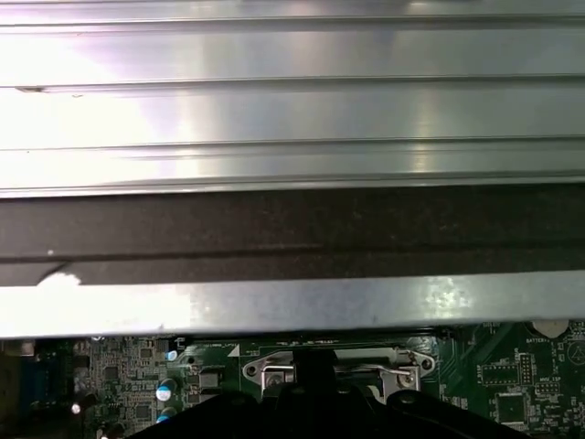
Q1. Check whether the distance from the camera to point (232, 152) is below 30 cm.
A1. yes

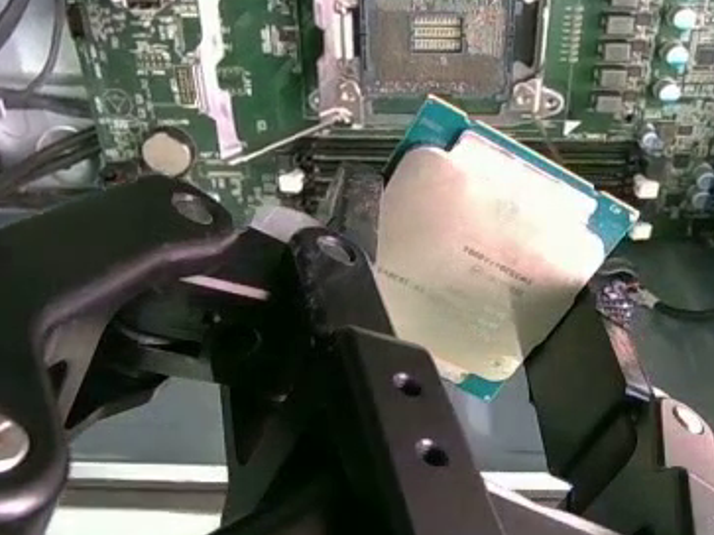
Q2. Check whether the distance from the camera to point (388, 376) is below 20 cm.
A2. yes

